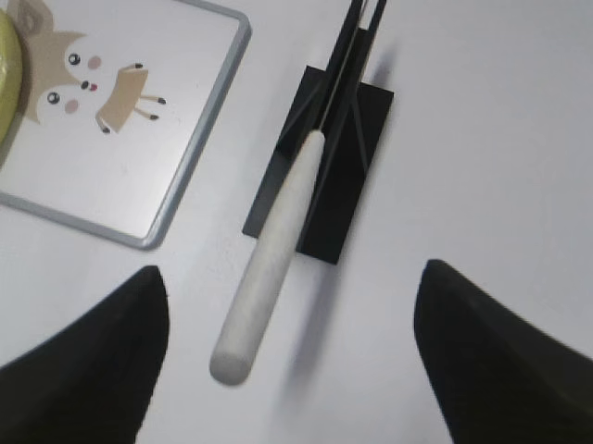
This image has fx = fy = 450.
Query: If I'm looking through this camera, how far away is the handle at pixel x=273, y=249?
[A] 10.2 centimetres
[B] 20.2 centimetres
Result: [B] 20.2 centimetres
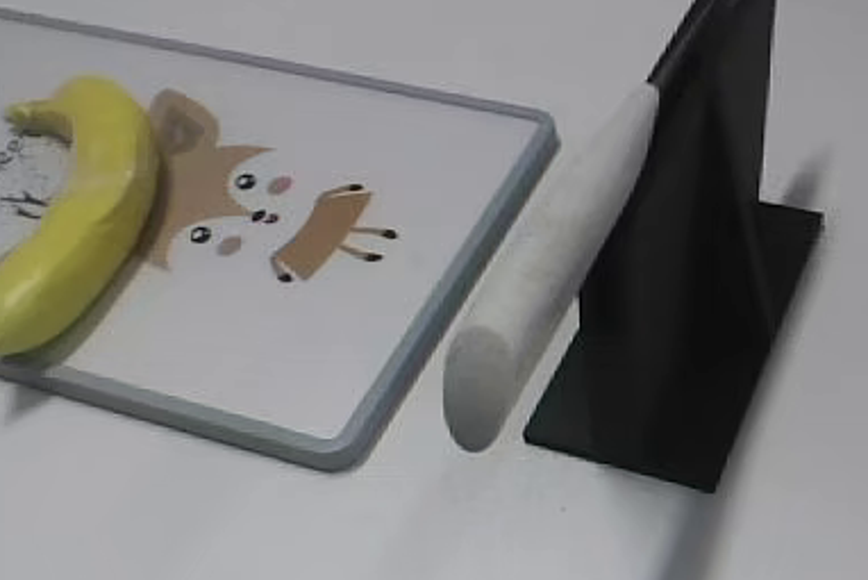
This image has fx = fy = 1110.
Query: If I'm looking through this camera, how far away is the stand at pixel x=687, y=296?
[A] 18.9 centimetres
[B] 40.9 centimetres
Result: [B] 40.9 centimetres
